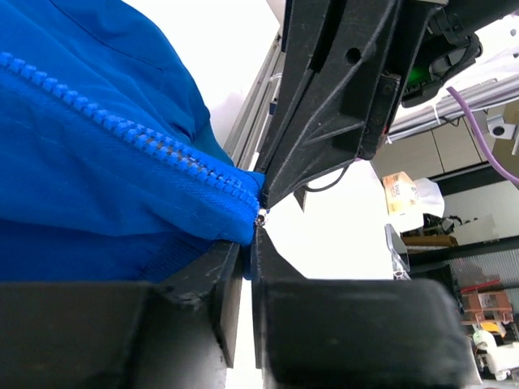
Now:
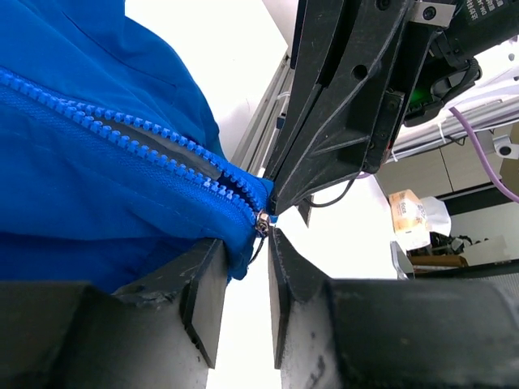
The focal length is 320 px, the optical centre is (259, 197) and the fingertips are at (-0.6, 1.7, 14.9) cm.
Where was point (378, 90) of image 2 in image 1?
[373, 73]
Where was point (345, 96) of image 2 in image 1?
[337, 81]
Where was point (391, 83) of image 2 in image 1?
[386, 66]
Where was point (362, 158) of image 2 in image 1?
[357, 144]
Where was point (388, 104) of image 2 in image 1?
[384, 88]
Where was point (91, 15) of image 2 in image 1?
out of view
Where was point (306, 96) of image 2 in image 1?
[298, 83]
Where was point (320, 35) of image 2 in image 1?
[311, 16]
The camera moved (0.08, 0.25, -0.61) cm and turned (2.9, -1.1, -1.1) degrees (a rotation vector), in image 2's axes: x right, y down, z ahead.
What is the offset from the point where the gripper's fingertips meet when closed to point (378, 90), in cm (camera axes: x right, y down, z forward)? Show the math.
Same point in image 1: (373, 73)
Lens distortion: small
Corrected for the turn = (373, 73) rotated by (-2.9, 1.1, 1.1) degrees = (380, 93)
Disparity in y = 93 - 90 = 3 px, too small to triangulate
Depth by eye ≈ 17.2 cm
Right of the camera = (x - centre x) × depth / focal length = (378 - 259) × 17.2 / 320 = 6.4 cm
Down from the camera = (y - centre y) × depth / focal length = (90 - 197) × 17.2 / 320 = -5.8 cm
Offset = (right, down, depth) - fingertips = (6.4, -5.8, 17.2) - (-0.6, 1.7, 14.9) = (7.0, -7.5, 2.3) cm
Is that point where the fingertips would close? no
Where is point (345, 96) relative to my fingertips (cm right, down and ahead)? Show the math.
Same point in image 1: (337, 81)
Lens distortion: small
Corrected for the turn = (337, 81) rotated by (-2.9, 1.1, 1.1) degrees = (344, 100)
Disparity in y = 100 - 96 = 4 px, too small to triangulate
Depth by eye ≈ 15.4 cm
Right of the camera = (x - centre x) × depth / focal length = (345 - 259) × 15.4 / 320 = 4.1 cm
Down from the camera = (y - centre y) × depth / focal length = (96 - 197) × 15.4 / 320 = -4.9 cm
Offset = (right, down, depth) - fingertips = (4.1, -4.9, 15.4) - (-0.6, 1.7, 14.9) = (4.7, -6.6, 0.5) cm
Is that point where the fingertips would close? no
